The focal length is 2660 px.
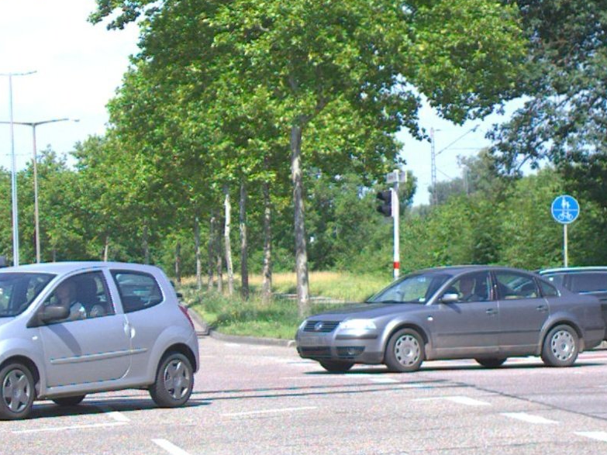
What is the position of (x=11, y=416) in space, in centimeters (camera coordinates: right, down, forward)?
(-280, 180, 2535)

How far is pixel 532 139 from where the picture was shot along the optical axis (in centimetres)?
6589

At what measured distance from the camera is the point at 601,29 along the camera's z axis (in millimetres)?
64741

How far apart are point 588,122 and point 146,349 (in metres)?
41.5

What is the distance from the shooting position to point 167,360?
26259 mm

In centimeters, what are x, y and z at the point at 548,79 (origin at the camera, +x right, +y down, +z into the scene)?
(588, -352, 6435)

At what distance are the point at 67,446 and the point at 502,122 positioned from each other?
45685 millimetres

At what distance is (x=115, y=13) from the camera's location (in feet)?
197

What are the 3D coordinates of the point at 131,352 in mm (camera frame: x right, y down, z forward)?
(-1670, 1201, 25747)

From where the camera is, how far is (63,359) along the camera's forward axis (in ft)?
82.9

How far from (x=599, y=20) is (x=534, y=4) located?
6.54m

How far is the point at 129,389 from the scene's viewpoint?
85.1 feet

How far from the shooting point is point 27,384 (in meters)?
24.8

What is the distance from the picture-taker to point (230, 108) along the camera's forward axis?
7662 centimetres

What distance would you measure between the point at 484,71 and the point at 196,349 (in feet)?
105

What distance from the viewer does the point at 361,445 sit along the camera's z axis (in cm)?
2073
